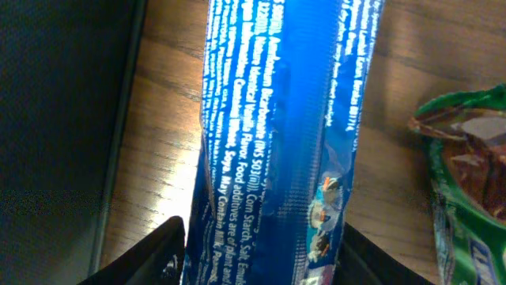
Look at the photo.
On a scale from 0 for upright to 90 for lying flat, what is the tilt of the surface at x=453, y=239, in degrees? 0
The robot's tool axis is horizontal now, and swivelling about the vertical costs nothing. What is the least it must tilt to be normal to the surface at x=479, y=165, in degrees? 36
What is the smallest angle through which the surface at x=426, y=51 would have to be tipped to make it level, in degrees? 0
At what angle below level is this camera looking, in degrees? 81
